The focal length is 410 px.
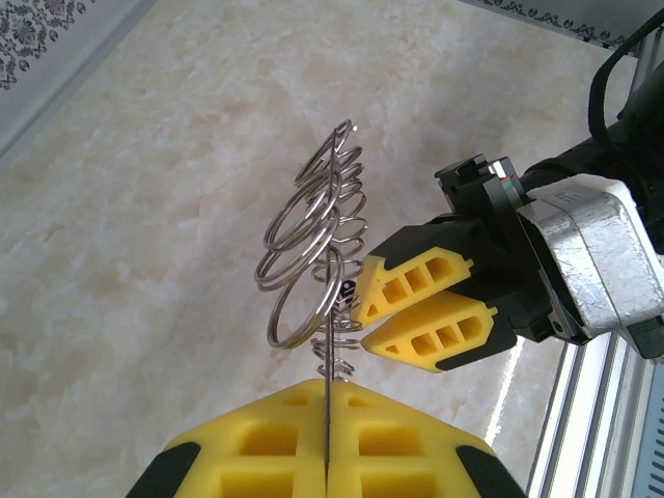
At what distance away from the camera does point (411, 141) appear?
0.537m

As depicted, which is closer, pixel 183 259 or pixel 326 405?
pixel 326 405

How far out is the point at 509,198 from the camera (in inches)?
7.20

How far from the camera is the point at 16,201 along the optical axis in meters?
0.503

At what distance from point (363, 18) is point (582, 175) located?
0.573m

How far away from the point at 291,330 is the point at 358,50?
16.54 inches

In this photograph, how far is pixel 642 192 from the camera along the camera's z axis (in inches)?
7.69

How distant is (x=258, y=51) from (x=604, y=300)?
59.4 centimetres

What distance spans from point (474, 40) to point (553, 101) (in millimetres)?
148

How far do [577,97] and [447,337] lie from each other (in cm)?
53.7

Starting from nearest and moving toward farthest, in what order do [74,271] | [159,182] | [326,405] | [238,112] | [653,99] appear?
[326,405] → [653,99] → [74,271] → [159,182] → [238,112]

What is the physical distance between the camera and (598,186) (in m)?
0.131

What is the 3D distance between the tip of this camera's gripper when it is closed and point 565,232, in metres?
0.088

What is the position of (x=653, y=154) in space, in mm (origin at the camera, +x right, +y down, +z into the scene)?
(146, -44, 179)

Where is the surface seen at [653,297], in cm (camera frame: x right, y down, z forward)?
(9.7, 1.3, 11.9)

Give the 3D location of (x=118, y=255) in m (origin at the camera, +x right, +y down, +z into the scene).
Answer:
(-0.243, 0.004, 0.477)

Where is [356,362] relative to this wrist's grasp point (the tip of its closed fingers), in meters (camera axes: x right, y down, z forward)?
(0.032, 0.082, 0.339)

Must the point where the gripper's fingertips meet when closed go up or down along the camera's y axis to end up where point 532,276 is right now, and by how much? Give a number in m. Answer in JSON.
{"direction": "up", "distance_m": 0.023}

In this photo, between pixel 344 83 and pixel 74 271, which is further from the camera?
pixel 344 83

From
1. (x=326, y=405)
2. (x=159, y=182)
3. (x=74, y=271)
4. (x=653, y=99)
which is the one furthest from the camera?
(x=159, y=182)

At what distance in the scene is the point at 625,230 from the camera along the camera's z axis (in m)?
0.118

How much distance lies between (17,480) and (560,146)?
0.723m

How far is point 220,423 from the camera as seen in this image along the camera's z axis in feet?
0.233

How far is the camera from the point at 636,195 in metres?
0.197

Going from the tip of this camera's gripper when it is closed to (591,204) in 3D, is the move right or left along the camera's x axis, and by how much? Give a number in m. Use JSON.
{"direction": "right", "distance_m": 0.079}

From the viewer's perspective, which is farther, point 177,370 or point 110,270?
point 110,270

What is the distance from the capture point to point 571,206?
5.00 inches
